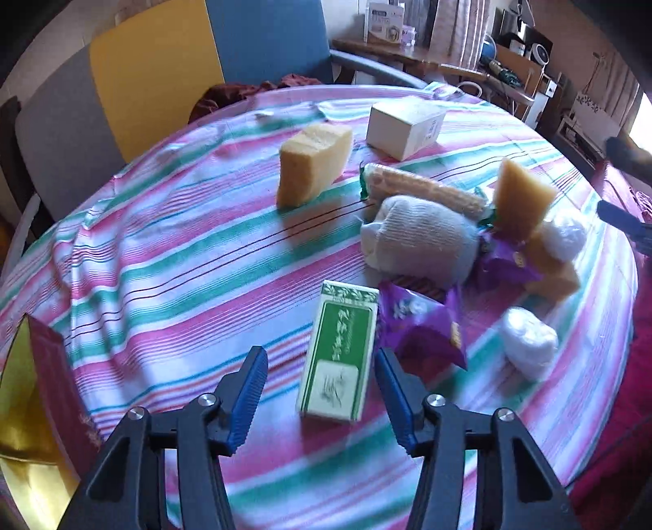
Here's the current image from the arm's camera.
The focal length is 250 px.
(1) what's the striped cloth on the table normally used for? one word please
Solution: covering
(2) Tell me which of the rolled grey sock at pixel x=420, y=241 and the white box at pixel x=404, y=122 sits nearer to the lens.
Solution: The rolled grey sock
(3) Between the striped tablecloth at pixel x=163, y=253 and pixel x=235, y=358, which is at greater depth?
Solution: The striped tablecloth at pixel x=163, y=253
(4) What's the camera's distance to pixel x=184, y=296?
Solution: 16.0 centimeters
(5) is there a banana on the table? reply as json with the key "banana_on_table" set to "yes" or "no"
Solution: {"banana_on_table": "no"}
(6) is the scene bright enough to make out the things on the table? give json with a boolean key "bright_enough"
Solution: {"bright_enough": true}
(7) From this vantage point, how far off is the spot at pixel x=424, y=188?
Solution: 15.6 centimeters
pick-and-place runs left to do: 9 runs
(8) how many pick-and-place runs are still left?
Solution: 9 runs left
